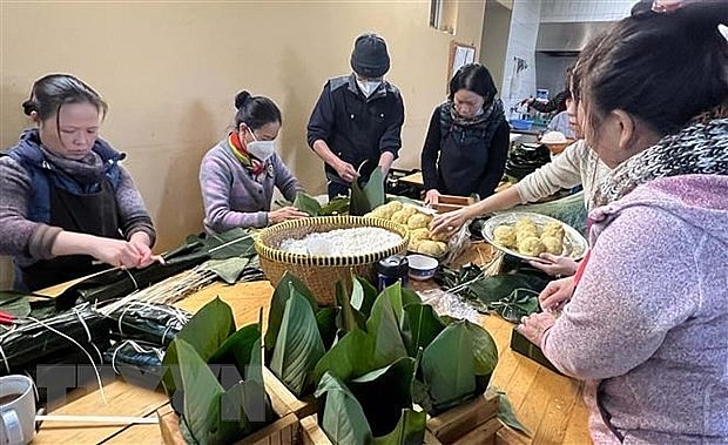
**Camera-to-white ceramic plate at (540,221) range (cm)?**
Looks like 196.9 cm.

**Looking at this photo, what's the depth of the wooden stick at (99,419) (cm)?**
Depth: 116.4 cm.

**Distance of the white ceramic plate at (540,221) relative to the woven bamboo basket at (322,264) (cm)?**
Straight line: 84.7 cm.

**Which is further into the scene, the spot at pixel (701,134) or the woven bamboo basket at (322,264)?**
Farther: the woven bamboo basket at (322,264)

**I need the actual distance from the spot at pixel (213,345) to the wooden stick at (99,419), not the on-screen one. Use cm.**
My estimate is 29.7 cm.

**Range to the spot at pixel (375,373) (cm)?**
It's 102.3 cm away.

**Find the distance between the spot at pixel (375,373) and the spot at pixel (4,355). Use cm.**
Somewhere around 74.5 cm.

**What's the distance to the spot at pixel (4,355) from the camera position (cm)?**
Somewhere near 120.3 cm.

